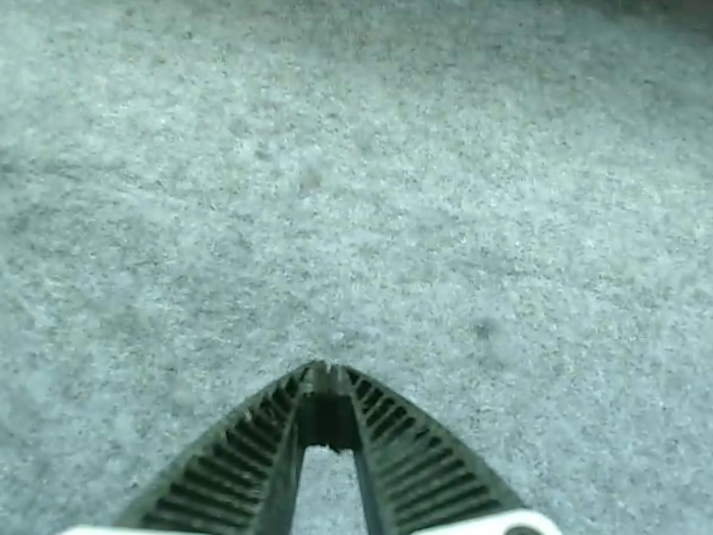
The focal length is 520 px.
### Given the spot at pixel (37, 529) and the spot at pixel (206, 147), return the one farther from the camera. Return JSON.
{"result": "spot at pixel (206, 147)"}

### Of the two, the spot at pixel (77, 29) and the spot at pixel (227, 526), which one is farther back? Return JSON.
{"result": "spot at pixel (77, 29)"}

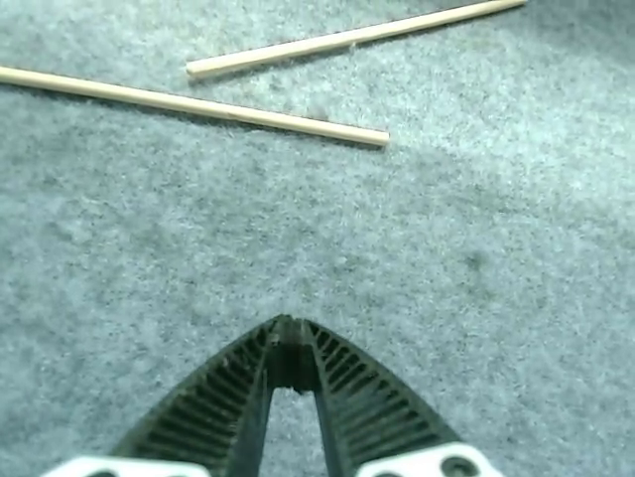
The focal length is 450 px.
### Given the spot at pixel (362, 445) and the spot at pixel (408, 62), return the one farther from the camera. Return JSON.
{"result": "spot at pixel (408, 62)"}

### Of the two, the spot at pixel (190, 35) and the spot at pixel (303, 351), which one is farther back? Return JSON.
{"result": "spot at pixel (190, 35)"}

